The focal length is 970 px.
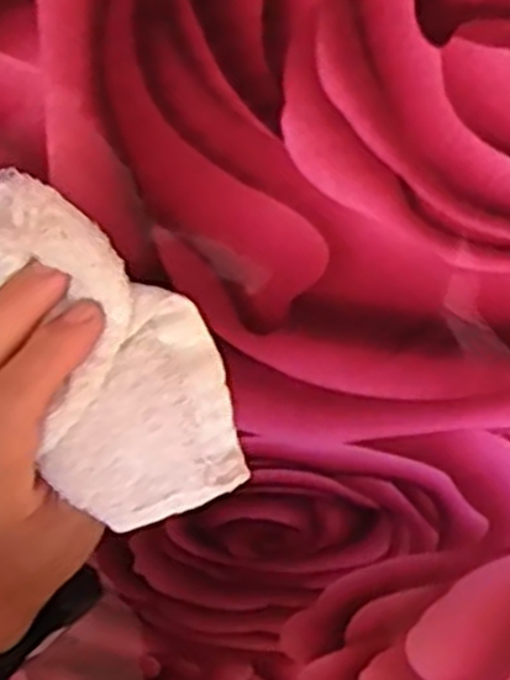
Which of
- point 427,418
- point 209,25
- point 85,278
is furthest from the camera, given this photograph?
point 427,418

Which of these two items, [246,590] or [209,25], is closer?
[209,25]

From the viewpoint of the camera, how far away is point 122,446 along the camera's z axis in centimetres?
33.3

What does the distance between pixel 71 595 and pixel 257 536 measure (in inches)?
3.86

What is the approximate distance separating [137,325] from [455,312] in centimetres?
11.4

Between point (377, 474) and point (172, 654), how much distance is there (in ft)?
0.786

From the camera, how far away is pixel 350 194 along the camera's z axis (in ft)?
1.045

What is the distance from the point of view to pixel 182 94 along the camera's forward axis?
0.957ft

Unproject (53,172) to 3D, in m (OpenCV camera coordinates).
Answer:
(-0.064, -0.053, 0.316)

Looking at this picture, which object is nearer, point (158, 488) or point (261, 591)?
point (158, 488)

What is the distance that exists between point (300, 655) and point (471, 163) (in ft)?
1.219

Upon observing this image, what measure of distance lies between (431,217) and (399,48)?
0.063 meters

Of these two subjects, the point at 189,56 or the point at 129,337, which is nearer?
the point at 189,56

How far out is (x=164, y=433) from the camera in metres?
0.335

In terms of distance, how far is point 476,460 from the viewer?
1.375 feet

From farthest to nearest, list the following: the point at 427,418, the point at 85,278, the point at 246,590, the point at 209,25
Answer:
the point at 246,590 → the point at 427,418 → the point at 85,278 → the point at 209,25

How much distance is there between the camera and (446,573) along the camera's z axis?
1.617ft

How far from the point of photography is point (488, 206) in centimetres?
31.7

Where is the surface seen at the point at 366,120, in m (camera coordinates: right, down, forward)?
(0.034, -0.066, 0.298)

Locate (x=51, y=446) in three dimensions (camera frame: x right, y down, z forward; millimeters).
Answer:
(-70, 37, 334)

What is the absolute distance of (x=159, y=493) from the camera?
33.6 centimetres

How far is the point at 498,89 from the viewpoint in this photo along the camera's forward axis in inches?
11.24

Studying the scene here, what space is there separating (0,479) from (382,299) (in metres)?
0.147
